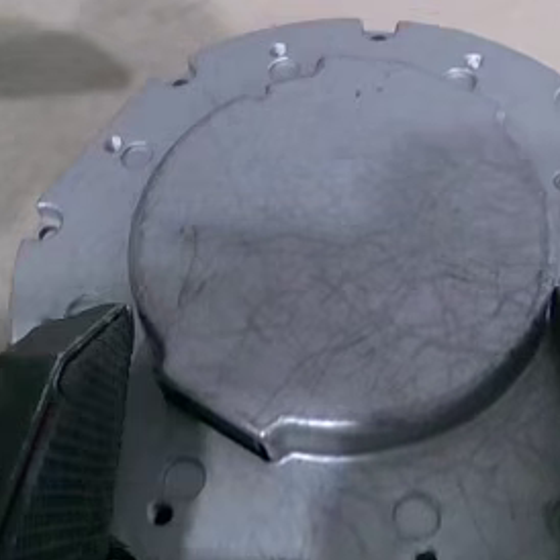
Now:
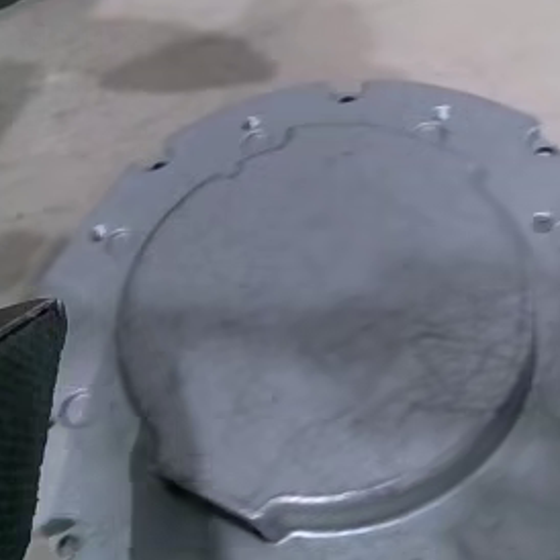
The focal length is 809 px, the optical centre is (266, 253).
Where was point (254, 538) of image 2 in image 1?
moved
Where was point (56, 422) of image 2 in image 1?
out of view
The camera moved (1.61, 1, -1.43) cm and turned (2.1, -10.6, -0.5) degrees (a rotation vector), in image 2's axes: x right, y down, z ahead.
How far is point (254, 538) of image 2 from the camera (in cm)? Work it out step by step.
Match in image 1: it moved, so can't triangulate
Depth by eye ≈ 10.0 cm
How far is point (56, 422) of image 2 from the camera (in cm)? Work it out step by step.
Match in image 1: out of view, so can't triangulate
Depth by eye ≈ 11.0 cm
